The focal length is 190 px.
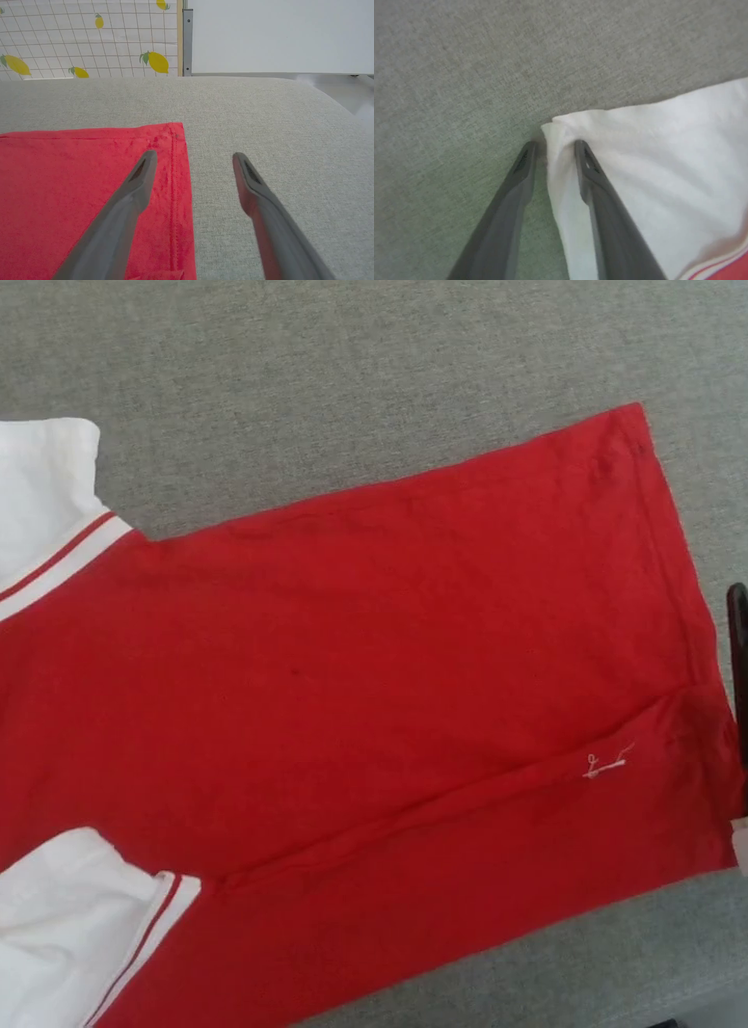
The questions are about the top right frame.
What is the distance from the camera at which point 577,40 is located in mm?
79

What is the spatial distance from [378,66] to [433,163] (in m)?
0.047

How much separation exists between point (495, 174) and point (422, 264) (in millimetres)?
63

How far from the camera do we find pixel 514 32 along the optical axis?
73mm

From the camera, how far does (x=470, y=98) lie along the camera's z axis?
76mm

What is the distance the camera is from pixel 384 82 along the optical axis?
0.073 meters

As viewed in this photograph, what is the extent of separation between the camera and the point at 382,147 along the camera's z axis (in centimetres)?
7.8

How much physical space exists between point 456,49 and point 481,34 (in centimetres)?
1.1

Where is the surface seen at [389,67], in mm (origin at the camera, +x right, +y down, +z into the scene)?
(-72, -30, 72)

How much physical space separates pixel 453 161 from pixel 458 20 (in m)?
0.058

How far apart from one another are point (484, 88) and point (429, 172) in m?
0.045

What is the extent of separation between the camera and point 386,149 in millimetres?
78

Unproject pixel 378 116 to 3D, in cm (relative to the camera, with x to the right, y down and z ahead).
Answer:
(-7.9, -1.0, 7.5)

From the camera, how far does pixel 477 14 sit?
0.069 meters

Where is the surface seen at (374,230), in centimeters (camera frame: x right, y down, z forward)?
(-9.2, 4.5, 8.5)

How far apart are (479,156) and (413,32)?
0.189 feet

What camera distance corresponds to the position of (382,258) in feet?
0.290

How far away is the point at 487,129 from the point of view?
0.079 meters
